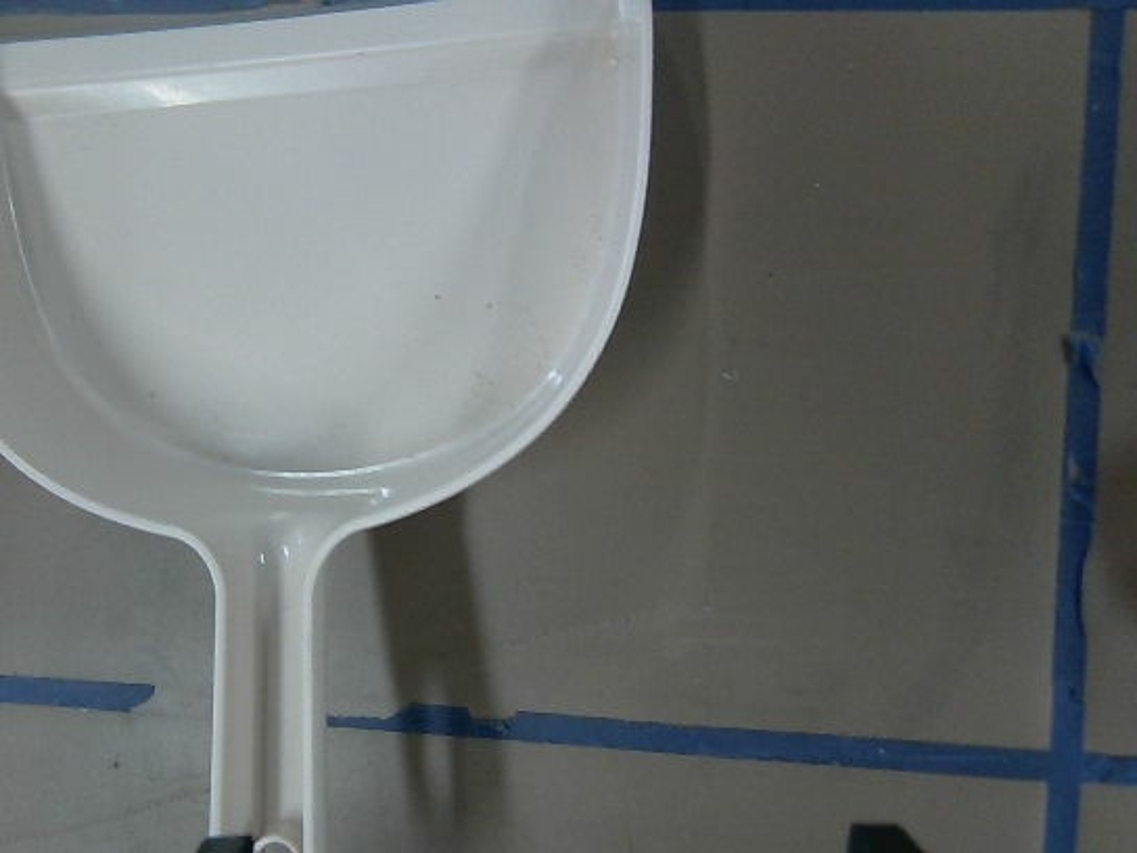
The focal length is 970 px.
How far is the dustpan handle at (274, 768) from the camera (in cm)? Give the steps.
True span ≈ 2.9 cm
Edges: (211, 769), (319, 768)
Span in the image = sqrt((319 - 211)^2 + (769 - 768)^2) = 108 px
Distance = focal length * true span / span in the image = 970 * 2.9 / 108 = 26.0 cm
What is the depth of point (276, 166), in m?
0.32
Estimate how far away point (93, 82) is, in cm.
32.2
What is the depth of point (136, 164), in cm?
32.2
